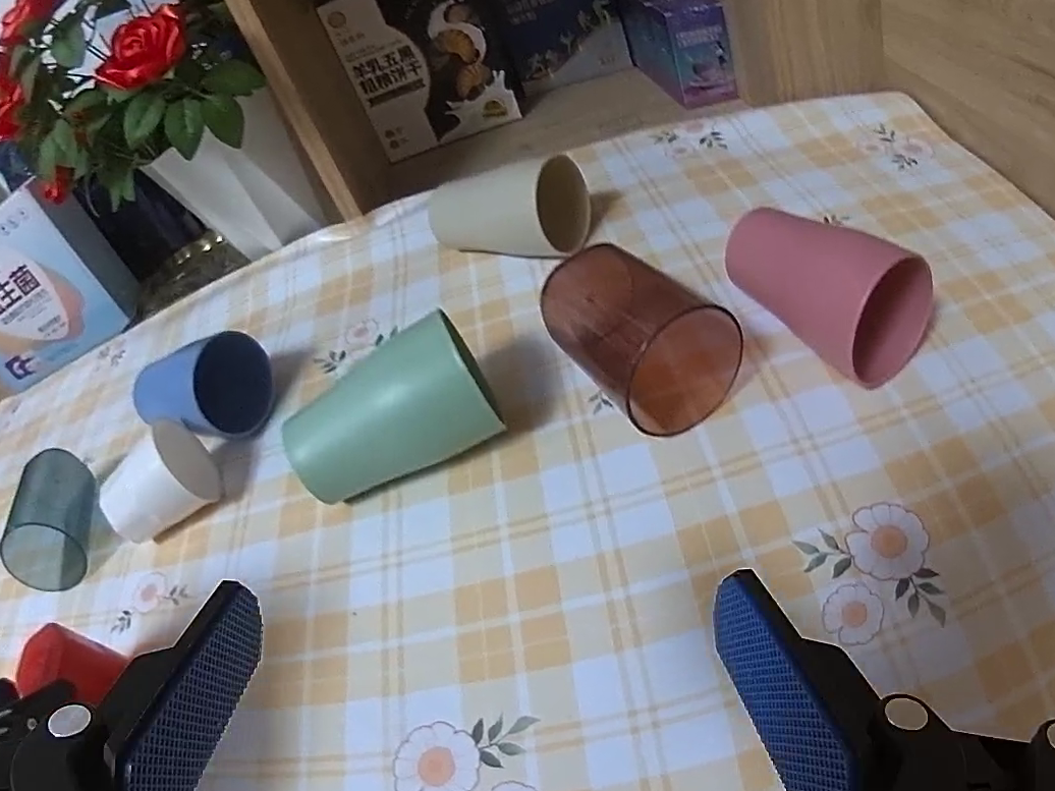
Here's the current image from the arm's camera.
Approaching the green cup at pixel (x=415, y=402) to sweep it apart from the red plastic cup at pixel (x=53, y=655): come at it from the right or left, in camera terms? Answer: Left.
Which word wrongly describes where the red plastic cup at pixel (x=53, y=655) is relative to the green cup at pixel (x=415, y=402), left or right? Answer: Right.
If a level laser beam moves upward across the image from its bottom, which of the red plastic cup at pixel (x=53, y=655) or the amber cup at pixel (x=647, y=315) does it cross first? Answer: The red plastic cup.
